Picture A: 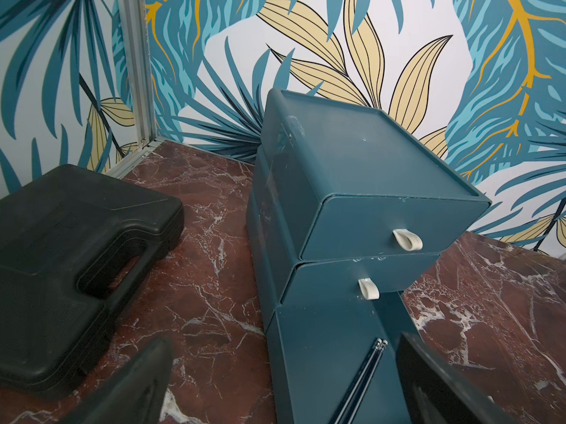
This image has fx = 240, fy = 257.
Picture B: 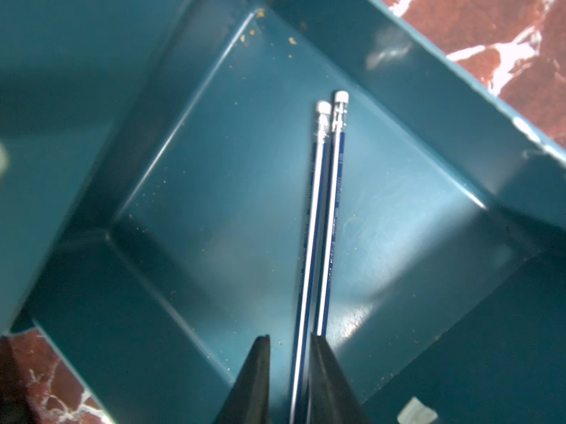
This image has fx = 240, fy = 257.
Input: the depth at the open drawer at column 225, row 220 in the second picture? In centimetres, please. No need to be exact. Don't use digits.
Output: Fifteen centimetres.
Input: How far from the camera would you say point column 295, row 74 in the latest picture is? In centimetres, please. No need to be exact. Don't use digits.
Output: Thirteen centimetres.
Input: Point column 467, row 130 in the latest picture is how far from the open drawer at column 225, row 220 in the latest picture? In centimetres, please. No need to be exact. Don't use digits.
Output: Thirteen centimetres.
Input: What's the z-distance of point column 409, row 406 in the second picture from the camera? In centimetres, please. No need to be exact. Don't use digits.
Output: Ten centimetres.
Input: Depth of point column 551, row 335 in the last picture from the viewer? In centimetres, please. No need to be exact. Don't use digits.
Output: Eight centimetres.
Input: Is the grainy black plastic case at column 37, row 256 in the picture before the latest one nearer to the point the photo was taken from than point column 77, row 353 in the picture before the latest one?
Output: No.
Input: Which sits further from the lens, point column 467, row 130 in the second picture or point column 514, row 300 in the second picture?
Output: Point column 514, row 300 in the second picture.
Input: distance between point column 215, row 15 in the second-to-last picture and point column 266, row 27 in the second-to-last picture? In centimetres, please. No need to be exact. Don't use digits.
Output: Ten centimetres.
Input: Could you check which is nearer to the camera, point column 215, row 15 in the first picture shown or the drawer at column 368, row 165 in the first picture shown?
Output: The drawer at column 368, row 165 in the first picture shown.
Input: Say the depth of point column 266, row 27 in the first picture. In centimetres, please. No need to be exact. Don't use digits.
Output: Forty-five centimetres.
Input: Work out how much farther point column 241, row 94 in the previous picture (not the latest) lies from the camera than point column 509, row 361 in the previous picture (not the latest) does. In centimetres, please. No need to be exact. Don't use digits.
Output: Fifteen centimetres.
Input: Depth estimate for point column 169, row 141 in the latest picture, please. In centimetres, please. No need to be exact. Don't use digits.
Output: Fifteen centimetres.
